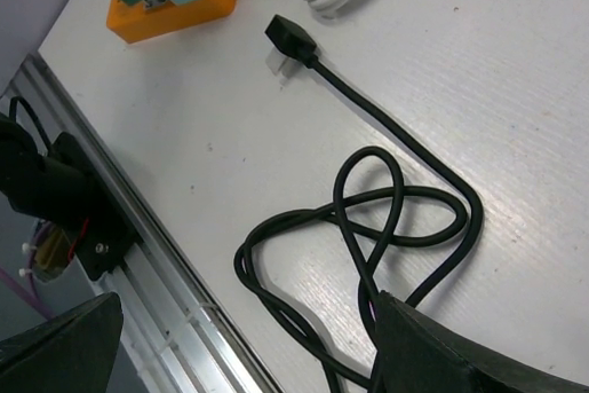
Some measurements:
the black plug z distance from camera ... 35.2 cm
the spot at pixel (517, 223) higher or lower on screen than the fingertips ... Higher
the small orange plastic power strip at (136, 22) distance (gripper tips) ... 43.7 cm
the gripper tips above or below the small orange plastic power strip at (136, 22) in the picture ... Below
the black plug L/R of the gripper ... Right
